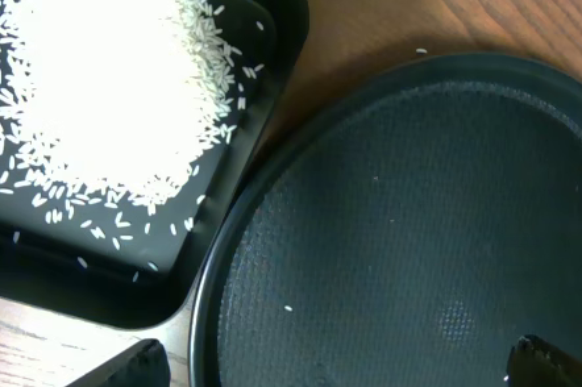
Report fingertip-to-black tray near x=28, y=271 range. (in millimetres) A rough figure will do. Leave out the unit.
191
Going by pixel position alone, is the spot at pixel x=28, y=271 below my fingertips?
no
